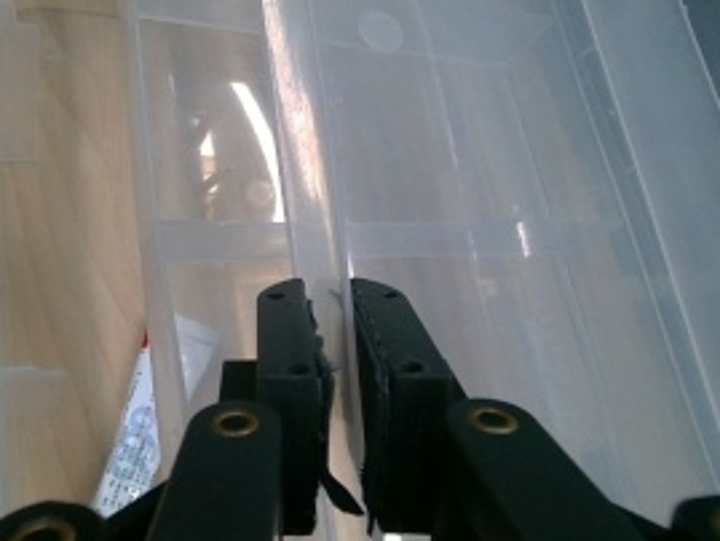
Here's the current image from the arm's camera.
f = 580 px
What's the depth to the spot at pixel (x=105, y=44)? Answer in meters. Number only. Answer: 0.302
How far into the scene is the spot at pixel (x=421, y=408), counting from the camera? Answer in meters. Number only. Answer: 0.079
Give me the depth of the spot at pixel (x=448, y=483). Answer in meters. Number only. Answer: 0.073
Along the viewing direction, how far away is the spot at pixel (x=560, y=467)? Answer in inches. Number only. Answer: 2.6
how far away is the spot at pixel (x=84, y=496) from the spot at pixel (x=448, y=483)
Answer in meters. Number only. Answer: 0.209
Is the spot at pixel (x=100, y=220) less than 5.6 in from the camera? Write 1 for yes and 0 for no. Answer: 0
